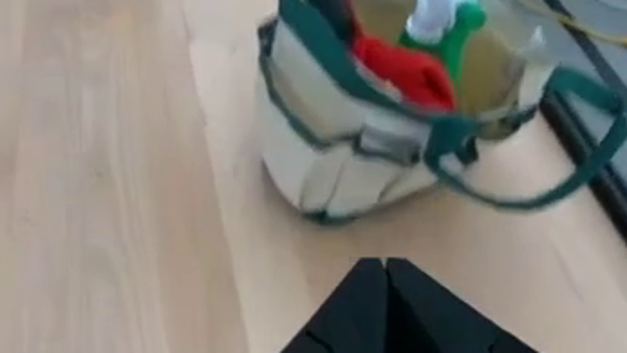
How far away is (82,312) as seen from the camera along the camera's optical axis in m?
0.365

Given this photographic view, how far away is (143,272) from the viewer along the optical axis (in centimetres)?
38.7

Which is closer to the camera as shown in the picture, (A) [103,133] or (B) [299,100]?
(B) [299,100]

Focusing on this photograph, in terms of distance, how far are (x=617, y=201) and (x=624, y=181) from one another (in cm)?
2.1

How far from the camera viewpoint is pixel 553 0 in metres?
2.225

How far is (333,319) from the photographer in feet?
0.255

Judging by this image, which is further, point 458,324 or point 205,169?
point 205,169

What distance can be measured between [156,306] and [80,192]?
0.358ft

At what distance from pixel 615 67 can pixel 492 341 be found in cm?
222.6

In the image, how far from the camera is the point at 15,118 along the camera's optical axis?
45.6 centimetres

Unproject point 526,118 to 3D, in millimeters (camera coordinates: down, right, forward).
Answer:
(-36, 133, 359)

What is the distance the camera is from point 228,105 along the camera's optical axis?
492 mm

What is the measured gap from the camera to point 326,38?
33.3cm

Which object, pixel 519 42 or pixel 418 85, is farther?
pixel 519 42

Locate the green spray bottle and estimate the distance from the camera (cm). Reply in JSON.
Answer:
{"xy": [445, 24], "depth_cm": 35.4}

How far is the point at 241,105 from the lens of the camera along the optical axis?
49.3 cm

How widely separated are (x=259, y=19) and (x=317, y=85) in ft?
0.844

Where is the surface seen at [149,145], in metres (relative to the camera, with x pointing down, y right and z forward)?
(-0.024, -0.128, 0.455)
